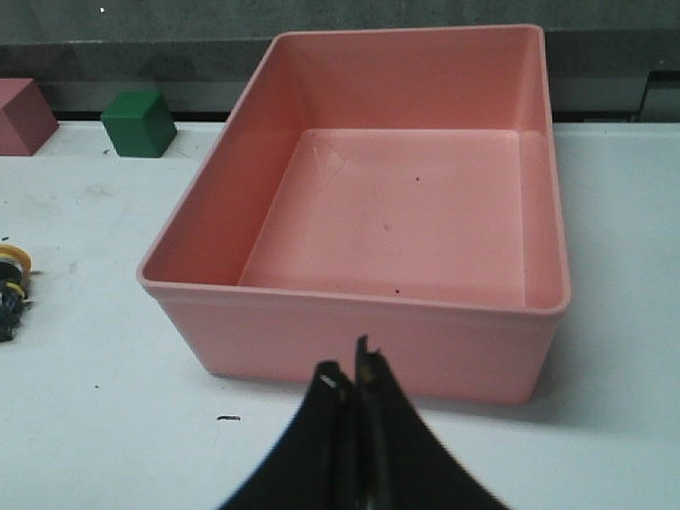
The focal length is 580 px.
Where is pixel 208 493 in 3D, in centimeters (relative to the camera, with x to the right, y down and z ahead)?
(-7.8, 14.1, 34.8)

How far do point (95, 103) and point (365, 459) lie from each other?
0.67 m

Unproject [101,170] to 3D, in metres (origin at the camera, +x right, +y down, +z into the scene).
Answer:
(-0.248, -0.088, 0.604)

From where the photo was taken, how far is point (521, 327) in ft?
0.97

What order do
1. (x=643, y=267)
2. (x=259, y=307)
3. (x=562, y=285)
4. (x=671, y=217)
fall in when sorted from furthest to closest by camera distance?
(x=671, y=217) > (x=643, y=267) > (x=259, y=307) > (x=562, y=285)

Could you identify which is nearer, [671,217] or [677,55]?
[671,217]

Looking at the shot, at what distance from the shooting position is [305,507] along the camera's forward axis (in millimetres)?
68

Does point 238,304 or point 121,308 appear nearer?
point 238,304

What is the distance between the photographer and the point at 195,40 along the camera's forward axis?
1.883ft

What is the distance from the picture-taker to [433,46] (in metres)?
0.52

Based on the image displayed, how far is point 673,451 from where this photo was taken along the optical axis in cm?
33.2

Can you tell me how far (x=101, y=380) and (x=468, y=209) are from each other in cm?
31.6

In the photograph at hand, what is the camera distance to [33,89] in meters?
0.64

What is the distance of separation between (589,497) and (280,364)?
0.631 ft

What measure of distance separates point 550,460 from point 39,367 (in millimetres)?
357

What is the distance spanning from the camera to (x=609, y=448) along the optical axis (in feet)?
1.11

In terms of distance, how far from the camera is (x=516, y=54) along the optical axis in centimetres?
50.9

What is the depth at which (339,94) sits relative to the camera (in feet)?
1.87

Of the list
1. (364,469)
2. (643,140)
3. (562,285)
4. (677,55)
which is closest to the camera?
(364,469)

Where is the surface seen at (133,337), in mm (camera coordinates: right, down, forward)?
(-157, 62, 441)

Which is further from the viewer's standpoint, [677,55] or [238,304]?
[677,55]

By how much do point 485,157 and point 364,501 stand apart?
1.554ft

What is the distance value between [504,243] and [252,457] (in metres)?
0.25
